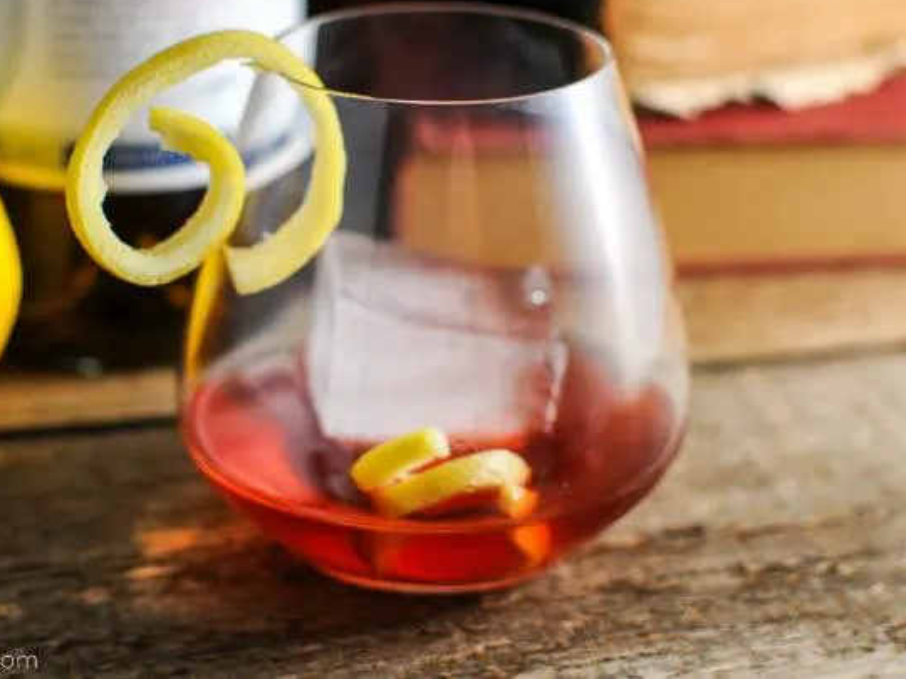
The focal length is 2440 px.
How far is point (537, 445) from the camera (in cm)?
47.1
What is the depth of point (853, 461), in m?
0.52
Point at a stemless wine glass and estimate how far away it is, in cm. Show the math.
Position in the image: (448, 300)
Opposite edges: (388, 587), (504, 9)
Size in pixels = sqrt((504 - 388)^2 + (587 - 9)^2) = 590 px
Real size ≈ 11.5 cm
Depth = focal length * real size / size in pixels = 2440 * 11.5 / 590 = 47.6 cm
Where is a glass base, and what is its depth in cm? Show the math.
Position in the image: (433, 587)
Opposite edges: (316, 569), (546, 572)
Size in pixels = sqrt((546 - 316)^2 + (572 - 569)^2) = 230 px
Real size ≈ 4.3 cm
Depth = focal length * real size / size in pixels = 2440 * 4.3 / 230 = 45.6 cm
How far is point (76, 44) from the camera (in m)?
0.53
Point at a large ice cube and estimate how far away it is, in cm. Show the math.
Position in the image: (430, 346)
Opposite edges: (312, 326), (564, 369)
Size in pixels = sqrt((564 - 312)^2 + (369 - 326)^2) = 256 px
Real size ≈ 5.1 cm
Depth = focal length * real size / size in pixels = 2440 * 5.1 / 256 = 48.6 cm
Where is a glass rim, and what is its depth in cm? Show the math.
Position in the image: (458, 10)
Opposite edges: (277, 34), (613, 51)
Size in pixels = sqrt((613 - 277)^2 + (51 - 34)^2) = 336 px
Real size ≈ 6.8 cm
Depth = focal length * real size / size in pixels = 2440 * 6.8 / 336 = 49.4 cm
